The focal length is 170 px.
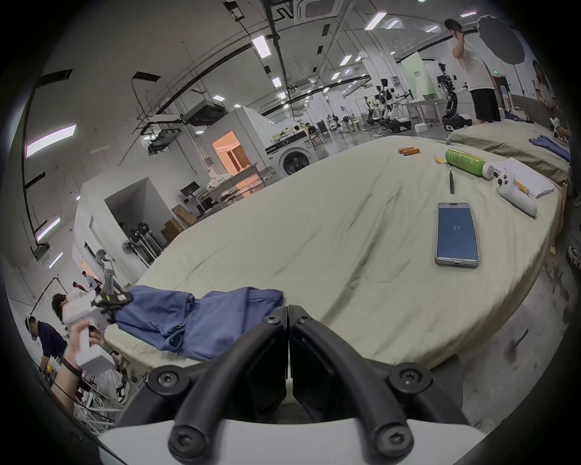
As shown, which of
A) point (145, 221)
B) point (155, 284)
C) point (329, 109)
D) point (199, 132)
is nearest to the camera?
point (155, 284)

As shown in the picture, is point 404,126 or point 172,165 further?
point 172,165

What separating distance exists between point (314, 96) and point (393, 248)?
9.006 metres

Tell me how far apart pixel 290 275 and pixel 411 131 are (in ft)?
16.140

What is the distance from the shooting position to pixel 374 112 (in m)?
6.065

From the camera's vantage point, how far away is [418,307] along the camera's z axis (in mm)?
163

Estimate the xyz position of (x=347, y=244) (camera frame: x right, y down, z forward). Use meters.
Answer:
(0.112, 0.023, 0.328)

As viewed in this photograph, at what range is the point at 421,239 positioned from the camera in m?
0.238

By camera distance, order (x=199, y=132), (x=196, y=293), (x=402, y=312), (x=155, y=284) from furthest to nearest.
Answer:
(x=199, y=132)
(x=155, y=284)
(x=196, y=293)
(x=402, y=312)

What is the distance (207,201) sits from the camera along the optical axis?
606.9 centimetres

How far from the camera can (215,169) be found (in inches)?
266.36

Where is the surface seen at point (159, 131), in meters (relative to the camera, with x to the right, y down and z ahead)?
(-4.903, -3.799, 4.447)

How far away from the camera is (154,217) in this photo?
16.449 feet

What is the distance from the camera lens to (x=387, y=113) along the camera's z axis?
147.25 inches

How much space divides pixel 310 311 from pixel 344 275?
81 mm

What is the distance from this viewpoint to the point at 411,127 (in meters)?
3.408

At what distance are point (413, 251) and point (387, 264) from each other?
51 millimetres

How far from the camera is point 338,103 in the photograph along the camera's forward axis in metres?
6.477

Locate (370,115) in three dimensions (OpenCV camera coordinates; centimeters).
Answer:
(370.1, -544.1, 619.7)

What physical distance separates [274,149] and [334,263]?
7.001ft

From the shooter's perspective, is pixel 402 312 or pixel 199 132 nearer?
pixel 402 312

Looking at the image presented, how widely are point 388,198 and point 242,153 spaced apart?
7.624 m
